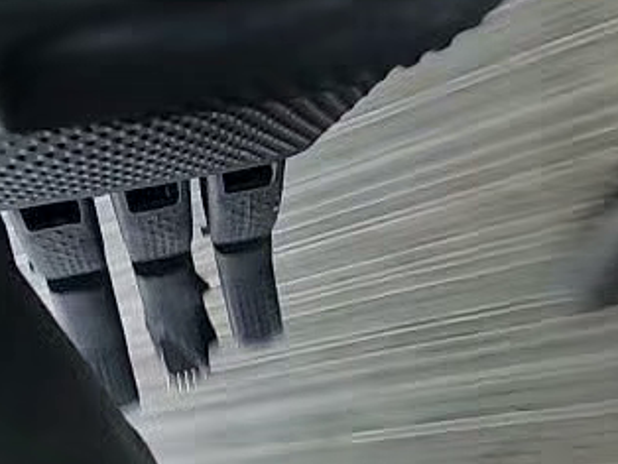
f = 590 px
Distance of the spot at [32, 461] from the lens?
approximately 5.5 centimeters
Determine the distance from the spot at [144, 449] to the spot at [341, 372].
approximately 71.3 centimeters
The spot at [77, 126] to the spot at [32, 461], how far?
approximately 3.8 centimeters
